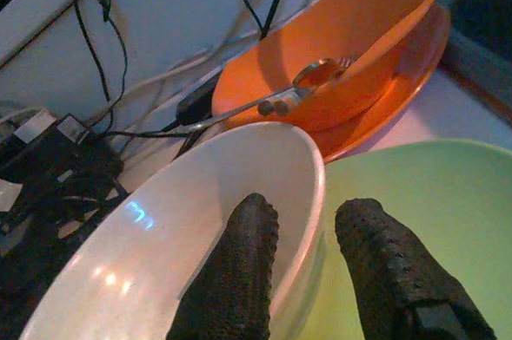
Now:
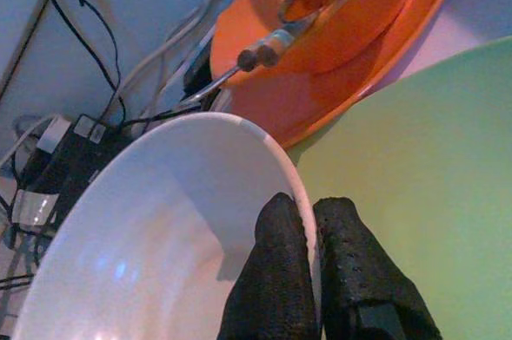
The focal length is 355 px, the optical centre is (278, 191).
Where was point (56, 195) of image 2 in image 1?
[20, 185]
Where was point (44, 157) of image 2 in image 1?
[18, 145]
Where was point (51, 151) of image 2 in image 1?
[28, 141]
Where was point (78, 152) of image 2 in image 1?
[56, 148]
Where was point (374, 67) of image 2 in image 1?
[351, 137]
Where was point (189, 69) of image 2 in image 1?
[185, 99]
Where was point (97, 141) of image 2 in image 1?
[77, 143]
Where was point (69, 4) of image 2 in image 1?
[91, 17]
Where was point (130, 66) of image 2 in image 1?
[131, 83]
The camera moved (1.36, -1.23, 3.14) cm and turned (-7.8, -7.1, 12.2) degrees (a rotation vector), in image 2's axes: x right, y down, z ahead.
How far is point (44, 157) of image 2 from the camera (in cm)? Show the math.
Match in image 1: (18, 145)
Lens distortion: small
Without the rotation = (18, 145) rotated by (7.8, 7.1, -12.2) degrees = (68, 149)
Parallax in x = 68 - 44 = 24 px
Pixels from centre = 68 - 278 = -210 px
Depth = (focal length * move right - pixels from centre * move ahead) / parallax = (355 * 1.36 - (-210) * 3.14) / 24 = (482.8 - (-659.4)) / 24 = 1142.2 / 24 = 47.6 cm
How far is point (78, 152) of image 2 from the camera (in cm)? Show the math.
Match in image 1: (56, 148)
Lens distortion: small
Without the rotation = (56, 148) rotated by (7.8, 7.1, -12.2) degrees = (101, 144)
Parallax in x = 101 - 78 = 23 px
Pixels from centre = 101 - 278 = -177 px
Depth = (focal length * move right - pixels from centre * move ahead) / parallax = (355 * 1.36 - (-177) * 3.14) / 23 = (482.8 - (-555.78)) / 23 = 1038.58 / 23 = 45.2 cm
